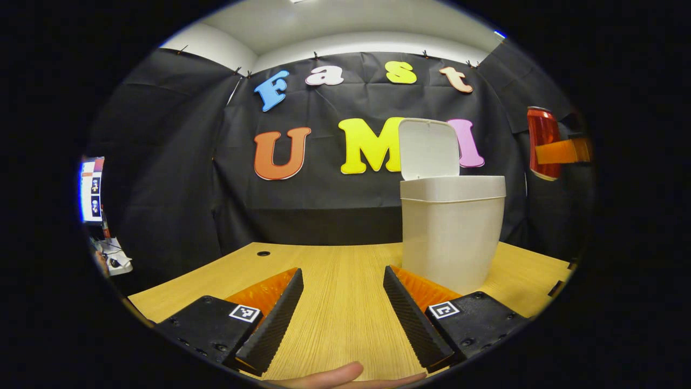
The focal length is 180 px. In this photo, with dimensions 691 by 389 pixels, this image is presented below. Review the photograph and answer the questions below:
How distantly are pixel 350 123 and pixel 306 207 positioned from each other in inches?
18.30

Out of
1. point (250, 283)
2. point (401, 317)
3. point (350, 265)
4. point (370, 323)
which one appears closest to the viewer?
point (401, 317)

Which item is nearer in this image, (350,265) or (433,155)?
(433,155)

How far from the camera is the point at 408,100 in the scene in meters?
0.68

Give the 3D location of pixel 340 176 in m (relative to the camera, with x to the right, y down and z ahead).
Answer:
(-0.016, -0.111, 0.711)

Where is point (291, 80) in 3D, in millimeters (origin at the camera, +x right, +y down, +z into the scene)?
(-308, -798, 748)

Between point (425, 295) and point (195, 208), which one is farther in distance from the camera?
point (195, 208)

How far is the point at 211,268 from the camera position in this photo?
14.55 inches

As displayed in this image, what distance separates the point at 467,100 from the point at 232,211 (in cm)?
138.6

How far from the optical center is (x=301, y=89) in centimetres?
74.2

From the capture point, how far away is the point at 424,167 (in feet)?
1.22

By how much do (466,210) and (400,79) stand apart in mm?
915

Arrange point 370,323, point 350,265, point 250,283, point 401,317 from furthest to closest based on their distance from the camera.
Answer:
1. point 350,265
2. point 250,283
3. point 370,323
4. point 401,317

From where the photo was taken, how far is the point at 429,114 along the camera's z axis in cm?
68.5

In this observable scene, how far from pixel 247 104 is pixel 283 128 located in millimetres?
350

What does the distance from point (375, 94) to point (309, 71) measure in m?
0.46

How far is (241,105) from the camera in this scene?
0.72 m

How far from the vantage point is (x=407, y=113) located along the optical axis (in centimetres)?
68.3

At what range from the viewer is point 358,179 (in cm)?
70.3

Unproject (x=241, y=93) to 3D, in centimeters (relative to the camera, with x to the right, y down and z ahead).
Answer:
(-63.4, -75.1, 72.3)

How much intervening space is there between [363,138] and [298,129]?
0.31 meters

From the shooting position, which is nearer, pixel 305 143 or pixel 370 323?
pixel 370 323

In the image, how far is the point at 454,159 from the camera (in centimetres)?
37.1
